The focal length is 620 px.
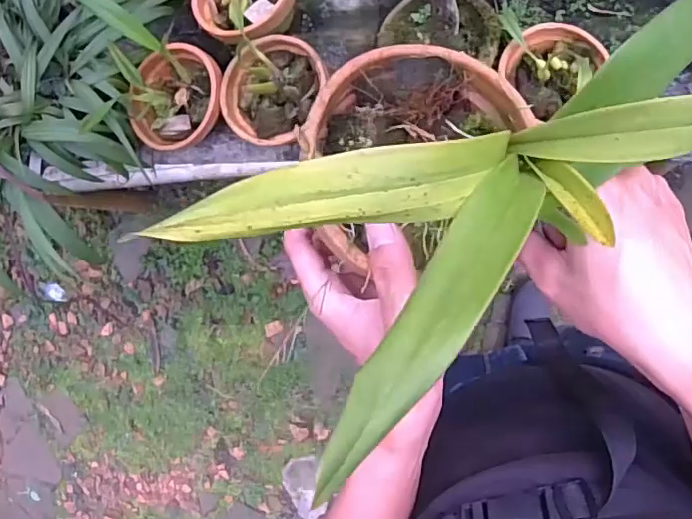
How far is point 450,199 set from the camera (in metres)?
0.196

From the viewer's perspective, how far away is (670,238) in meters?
0.263

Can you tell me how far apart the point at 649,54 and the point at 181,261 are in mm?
1436

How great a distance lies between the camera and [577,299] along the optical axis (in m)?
0.276

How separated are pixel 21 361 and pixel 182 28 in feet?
3.734

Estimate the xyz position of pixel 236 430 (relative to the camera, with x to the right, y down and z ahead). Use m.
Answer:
(-0.277, 0.423, 1.477)

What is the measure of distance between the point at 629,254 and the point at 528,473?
16.5 cm

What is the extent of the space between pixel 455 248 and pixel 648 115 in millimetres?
84

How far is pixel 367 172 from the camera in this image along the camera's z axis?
0.600 ft

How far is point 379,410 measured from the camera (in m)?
0.162

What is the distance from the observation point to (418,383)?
0.543ft

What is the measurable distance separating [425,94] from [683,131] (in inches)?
7.16

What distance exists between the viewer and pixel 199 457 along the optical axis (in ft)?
4.866

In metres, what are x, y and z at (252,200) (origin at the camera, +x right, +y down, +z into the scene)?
(-0.027, -0.017, 0.173)

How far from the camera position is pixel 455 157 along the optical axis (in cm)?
19.4

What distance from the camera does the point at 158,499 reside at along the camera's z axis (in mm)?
1489

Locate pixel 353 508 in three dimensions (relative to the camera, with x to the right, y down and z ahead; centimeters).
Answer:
(0.2, 15.9, 37.2)
